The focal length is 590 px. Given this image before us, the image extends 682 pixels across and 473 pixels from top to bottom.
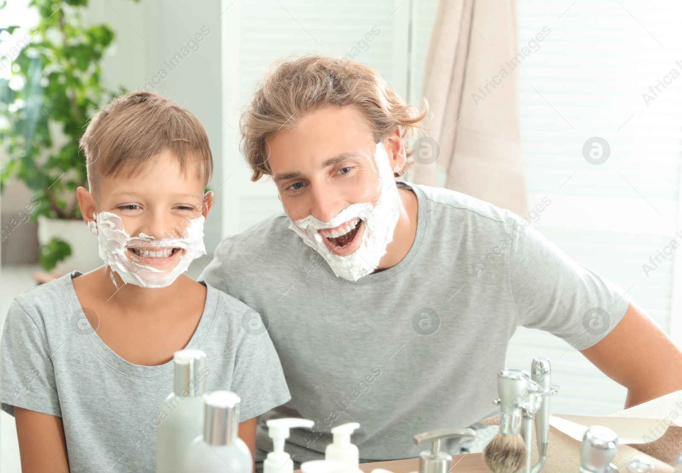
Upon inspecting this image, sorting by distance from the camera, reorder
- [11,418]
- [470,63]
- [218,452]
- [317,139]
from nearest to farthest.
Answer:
[218,452] → [317,139] → [470,63] → [11,418]

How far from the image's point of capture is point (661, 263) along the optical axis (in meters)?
1.43

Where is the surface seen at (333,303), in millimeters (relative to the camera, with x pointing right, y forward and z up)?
(-11, 896, -102)

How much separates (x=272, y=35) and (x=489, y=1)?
1.88 feet

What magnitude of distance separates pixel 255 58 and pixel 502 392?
1289 mm

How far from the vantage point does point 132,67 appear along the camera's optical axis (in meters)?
2.19

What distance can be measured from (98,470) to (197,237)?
1.04 ft

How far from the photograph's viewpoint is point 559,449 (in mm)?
662

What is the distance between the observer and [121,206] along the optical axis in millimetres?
757

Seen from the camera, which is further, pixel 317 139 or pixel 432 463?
pixel 317 139

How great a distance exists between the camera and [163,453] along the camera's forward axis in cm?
54

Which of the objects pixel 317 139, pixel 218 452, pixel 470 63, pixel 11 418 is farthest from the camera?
pixel 11 418

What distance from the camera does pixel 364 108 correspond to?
0.86 meters

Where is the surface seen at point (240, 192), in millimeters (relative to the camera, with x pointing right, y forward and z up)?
(-276, 1627, 122)

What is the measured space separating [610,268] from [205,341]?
108cm

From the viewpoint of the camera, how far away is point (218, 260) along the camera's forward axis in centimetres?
94

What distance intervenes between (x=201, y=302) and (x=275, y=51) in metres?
0.98

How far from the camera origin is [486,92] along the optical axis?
1.43 m

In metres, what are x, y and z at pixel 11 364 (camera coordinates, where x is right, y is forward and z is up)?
(-0.41, 0.74, -0.16)

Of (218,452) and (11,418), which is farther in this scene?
(11,418)

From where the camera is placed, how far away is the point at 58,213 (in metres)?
2.25

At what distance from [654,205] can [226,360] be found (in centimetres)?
112

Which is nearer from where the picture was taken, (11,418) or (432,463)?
(432,463)
